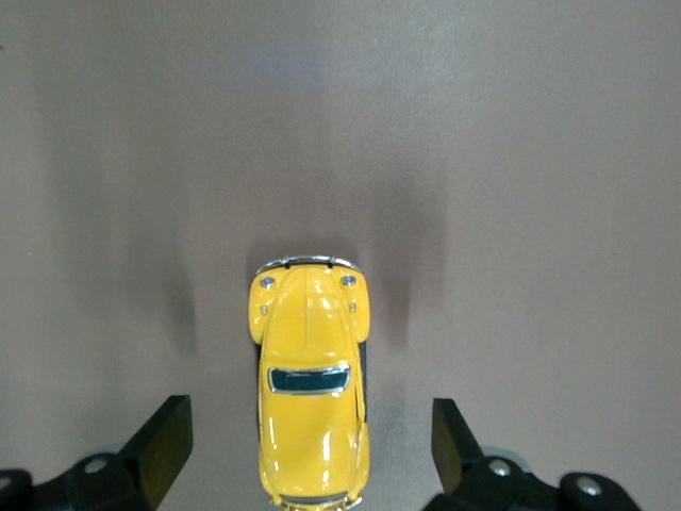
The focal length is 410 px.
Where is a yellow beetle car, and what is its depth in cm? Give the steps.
Location: (309, 300)
Edges: (259, 383), (365, 383)
Size in the image = 365 - 259 = 106 px
True size ~ 3.9 cm
Depth = focal length * true size / size in the image = 410 * 3.9 / 106 = 15.1 cm
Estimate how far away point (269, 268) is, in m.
0.160
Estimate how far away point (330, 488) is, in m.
0.149
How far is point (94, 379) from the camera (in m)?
0.178
